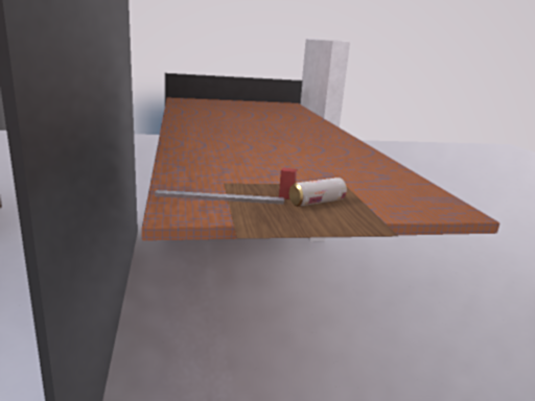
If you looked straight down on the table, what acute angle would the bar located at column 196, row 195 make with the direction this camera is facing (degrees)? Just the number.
88

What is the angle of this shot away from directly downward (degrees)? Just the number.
70

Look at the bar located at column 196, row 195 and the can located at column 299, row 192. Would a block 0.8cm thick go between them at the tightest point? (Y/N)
Y

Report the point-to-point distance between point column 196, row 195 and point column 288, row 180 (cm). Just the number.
21.5

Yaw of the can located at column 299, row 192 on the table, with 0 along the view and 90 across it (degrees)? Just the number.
58

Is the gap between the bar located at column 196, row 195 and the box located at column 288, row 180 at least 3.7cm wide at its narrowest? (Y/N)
N

